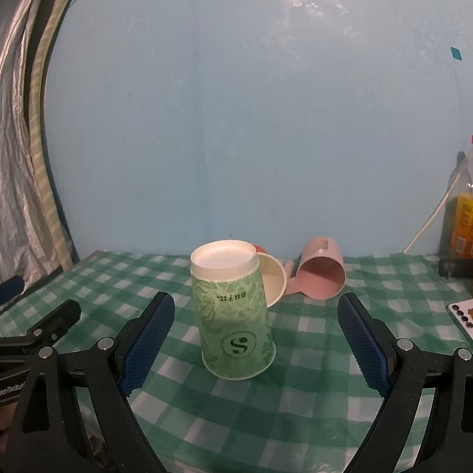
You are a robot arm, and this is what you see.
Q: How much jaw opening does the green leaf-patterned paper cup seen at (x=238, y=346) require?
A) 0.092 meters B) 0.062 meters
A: B
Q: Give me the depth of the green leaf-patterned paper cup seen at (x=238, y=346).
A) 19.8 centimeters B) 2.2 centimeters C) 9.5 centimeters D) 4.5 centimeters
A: A
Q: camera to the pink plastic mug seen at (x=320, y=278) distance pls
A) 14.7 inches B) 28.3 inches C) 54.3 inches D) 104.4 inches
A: A
